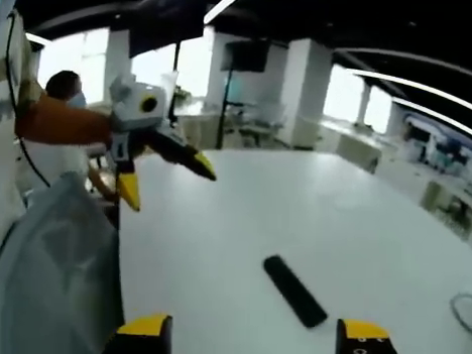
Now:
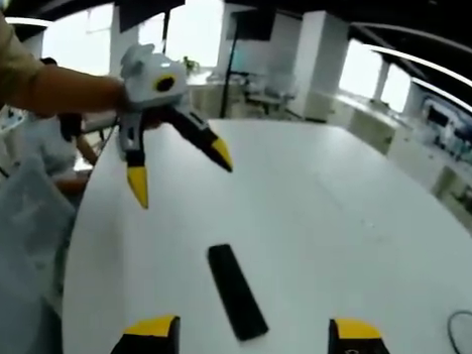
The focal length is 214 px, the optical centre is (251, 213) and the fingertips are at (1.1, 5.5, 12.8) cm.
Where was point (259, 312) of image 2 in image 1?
[316, 303]
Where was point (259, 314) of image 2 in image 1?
[317, 305]
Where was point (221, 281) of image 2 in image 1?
[281, 284]
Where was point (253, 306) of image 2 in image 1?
[312, 299]
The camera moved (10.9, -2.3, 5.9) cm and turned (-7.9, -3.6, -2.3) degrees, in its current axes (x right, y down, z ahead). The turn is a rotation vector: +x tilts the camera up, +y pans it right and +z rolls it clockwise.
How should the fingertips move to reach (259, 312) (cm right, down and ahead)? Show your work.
In image 1: (316, 303)
Lens distortion: too large to triangulate
Depth ≈ 25.4 cm
Right of the camera ≈ 1.1 cm
Down from the camera ≈ 12.6 cm
Offset = (right, down, depth) − fingertips = (1.1, 12.6, 25.4) − (1.1, 5.5, 12.8) = (0.0, 7.1, 12.6) cm
Between the fingers? no
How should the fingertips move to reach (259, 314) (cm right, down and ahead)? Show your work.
In image 1: (317, 305)
Lens distortion: too large to triangulate
Depth ≈ 25.1 cm
Right of the camera ≈ 1.0 cm
Down from the camera ≈ 12.8 cm
Offset = (right, down, depth) − fingertips = (1.0, 12.8, 25.1) − (1.1, 5.5, 12.8) = (-0.1, 7.3, 12.3) cm
Between the fingers? no
